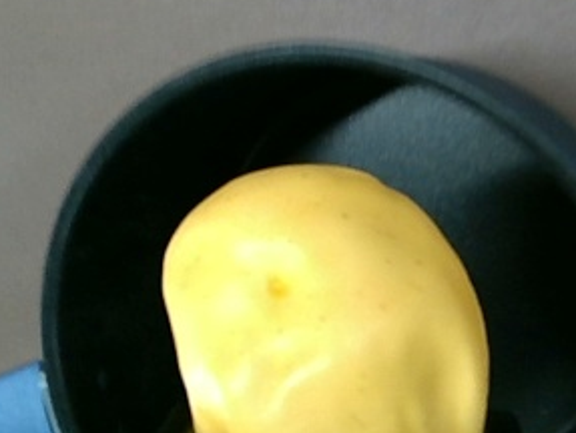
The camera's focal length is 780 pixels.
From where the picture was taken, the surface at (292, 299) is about 134 mm away.
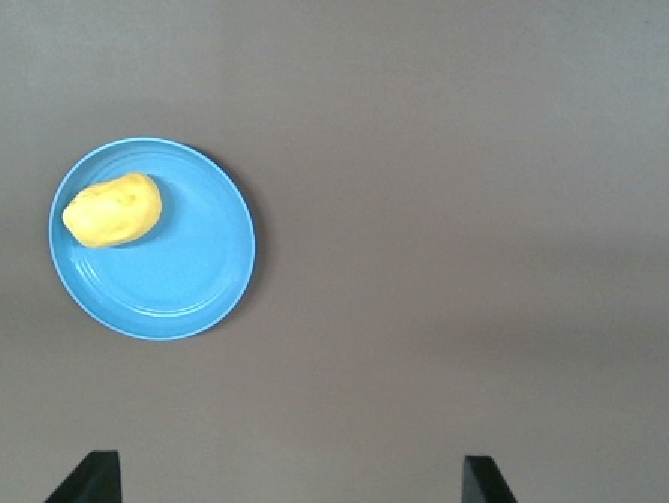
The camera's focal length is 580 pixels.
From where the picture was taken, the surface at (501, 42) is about 526 mm away.
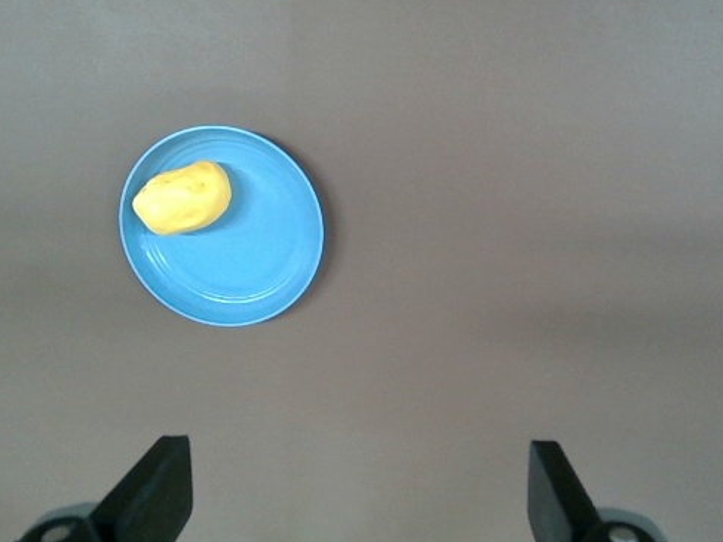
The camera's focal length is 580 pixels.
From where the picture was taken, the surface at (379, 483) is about 660 mm away.
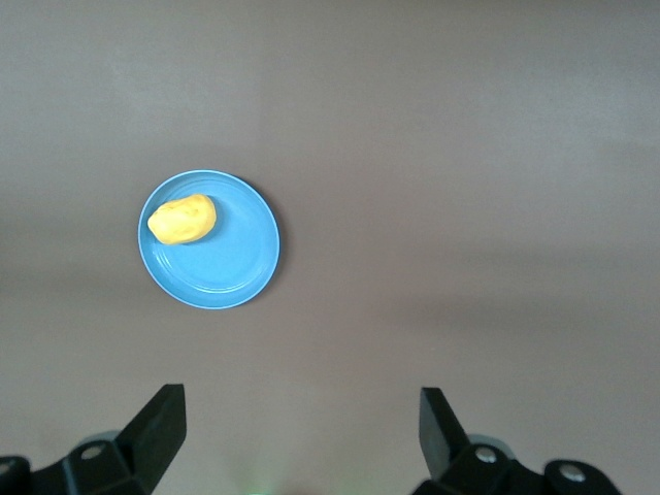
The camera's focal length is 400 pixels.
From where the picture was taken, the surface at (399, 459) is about 658 mm away.
